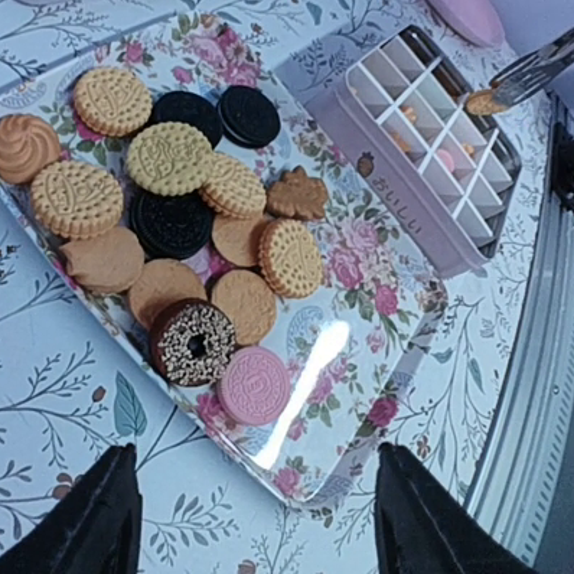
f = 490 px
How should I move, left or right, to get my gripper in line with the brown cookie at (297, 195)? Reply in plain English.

To center on the brown cookie at (297, 195), the arm must translate right.

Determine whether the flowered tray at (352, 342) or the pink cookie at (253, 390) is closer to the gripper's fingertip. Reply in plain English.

Considering the flowered tray at (352, 342) and the pink cookie at (253, 390), the one nearest the gripper tips turns out to be the pink cookie.

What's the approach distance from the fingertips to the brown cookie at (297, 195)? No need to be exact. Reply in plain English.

The fingertips would draw level with the brown cookie at (297, 195) after a forward move of 9 inches.

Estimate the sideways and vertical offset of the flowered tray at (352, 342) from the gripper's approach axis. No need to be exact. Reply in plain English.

The sideways and vertical offset from the gripper's axis to the flowered tray at (352, 342) is 2 inches right and 5 inches down.

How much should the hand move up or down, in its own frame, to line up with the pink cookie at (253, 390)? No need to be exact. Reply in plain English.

The TCP, moving up or down in the gripper's frame to center on the pink cookie at (253, 390), needs to go 4 inches down.

